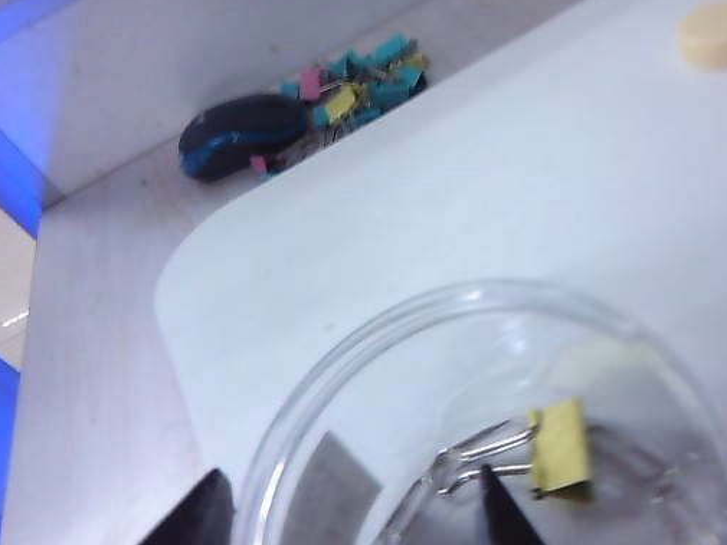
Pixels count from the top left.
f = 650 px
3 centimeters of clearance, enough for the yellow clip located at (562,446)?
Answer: Yes
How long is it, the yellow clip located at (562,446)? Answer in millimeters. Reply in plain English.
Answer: Measured end to end, the yellow clip located at (562,446) is approximately 25 millimeters.
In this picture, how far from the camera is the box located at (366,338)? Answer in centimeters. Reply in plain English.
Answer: The distance between the lens and the box located at (366,338) is 16.4 centimeters.
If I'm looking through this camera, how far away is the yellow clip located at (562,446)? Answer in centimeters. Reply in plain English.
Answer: In camera coordinates, the yellow clip located at (562,446) has a depth of 18.1 centimeters.
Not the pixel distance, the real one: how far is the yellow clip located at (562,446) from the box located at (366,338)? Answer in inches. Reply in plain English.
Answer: In the real scene, the yellow clip located at (562,446) and the box located at (366,338) are separated by 2.5 inches, point to point.
